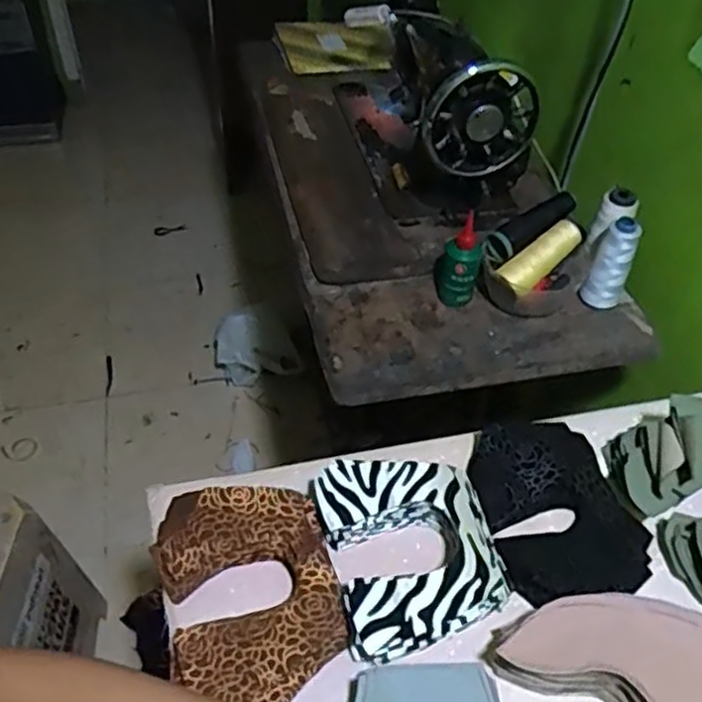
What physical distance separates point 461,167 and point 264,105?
38.9 cm

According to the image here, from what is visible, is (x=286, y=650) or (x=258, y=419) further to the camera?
(x=258, y=419)

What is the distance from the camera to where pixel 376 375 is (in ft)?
2.49

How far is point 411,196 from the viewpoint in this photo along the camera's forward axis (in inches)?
36.74

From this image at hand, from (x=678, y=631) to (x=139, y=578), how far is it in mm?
1106

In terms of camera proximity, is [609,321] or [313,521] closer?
[313,521]

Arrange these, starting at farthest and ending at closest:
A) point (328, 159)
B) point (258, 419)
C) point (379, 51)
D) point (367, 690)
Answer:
point (258, 419), point (379, 51), point (328, 159), point (367, 690)

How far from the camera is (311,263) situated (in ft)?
2.84

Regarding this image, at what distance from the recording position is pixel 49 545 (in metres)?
1.10

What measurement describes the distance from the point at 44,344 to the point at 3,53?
97.3 cm

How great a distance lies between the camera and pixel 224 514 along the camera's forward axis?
23.66 inches

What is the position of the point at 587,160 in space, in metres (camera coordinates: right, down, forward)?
(0.318, -0.257, 0.960)

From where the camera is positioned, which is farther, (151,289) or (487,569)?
(151,289)

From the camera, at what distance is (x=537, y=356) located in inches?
31.13

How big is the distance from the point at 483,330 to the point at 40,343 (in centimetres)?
126.9

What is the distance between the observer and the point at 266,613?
21.87 inches

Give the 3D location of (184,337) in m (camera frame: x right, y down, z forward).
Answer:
(-0.401, -0.032, 1.721)

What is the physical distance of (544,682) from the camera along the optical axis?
53.4 centimetres

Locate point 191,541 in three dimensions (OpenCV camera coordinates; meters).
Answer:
(-0.130, 0.156, 0.585)

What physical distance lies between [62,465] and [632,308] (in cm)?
117.2

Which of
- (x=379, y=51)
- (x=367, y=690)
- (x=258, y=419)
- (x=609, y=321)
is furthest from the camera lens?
(x=258, y=419)

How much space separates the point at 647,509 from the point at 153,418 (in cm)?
117.7

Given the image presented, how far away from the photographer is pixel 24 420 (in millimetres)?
1575
